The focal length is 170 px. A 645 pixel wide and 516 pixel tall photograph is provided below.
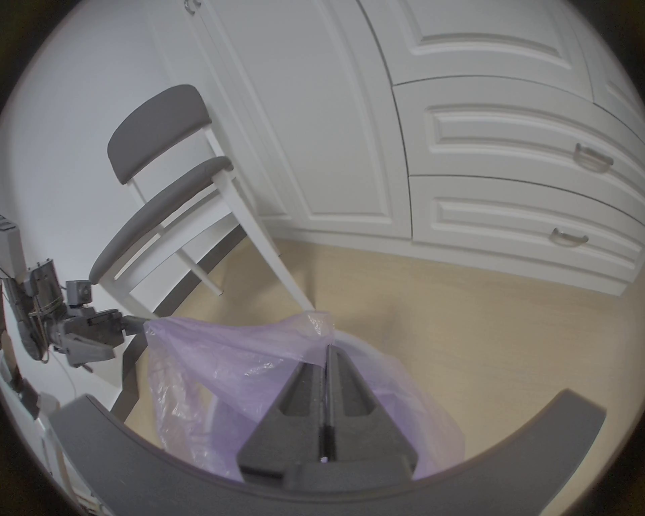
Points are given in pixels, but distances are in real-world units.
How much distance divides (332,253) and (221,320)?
1.661 feet

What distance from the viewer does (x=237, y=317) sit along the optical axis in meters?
0.59

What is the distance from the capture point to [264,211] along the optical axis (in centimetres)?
75.8

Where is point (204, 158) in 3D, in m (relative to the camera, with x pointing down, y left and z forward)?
(-0.523, 0.616, 0.721)

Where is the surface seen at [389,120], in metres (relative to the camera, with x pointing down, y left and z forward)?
(-0.267, -0.130, 0.270)

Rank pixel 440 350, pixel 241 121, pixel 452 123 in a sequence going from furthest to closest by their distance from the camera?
pixel 241 121 → pixel 440 350 → pixel 452 123

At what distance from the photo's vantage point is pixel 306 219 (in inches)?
25.10

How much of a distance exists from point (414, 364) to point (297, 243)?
65.8cm

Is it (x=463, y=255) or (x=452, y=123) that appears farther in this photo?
(x=463, y=255)

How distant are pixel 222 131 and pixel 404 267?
79.1 cm

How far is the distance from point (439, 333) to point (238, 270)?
2.785 ft

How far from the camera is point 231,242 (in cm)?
102.0

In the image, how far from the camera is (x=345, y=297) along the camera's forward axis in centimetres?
49.4

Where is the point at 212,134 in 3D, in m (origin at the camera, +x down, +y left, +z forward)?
(-0.412, 0.365, 0.443)

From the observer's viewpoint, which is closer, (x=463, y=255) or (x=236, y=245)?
(x=463, y=255)

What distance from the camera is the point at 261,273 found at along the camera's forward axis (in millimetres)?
728

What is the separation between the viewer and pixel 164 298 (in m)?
0.72

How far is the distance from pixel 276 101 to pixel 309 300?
56.7 cm

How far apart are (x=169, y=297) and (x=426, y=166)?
1209mm

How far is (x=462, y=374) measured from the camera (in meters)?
0.25

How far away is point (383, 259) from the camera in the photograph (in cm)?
54.7

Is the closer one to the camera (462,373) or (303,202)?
(462,373)

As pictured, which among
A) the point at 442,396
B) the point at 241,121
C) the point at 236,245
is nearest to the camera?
the point at 442,396
